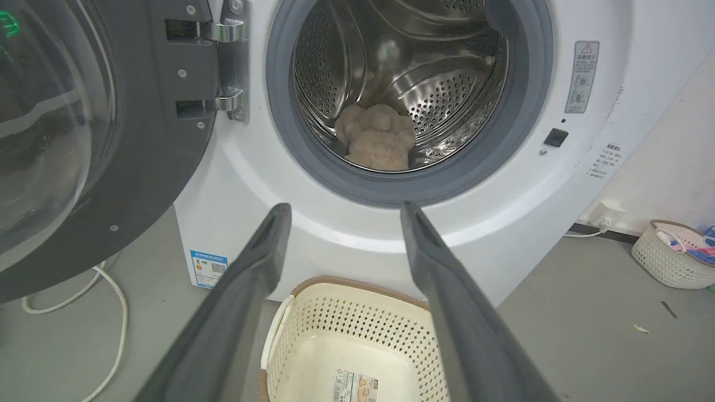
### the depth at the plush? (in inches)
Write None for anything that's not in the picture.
23.9 inches

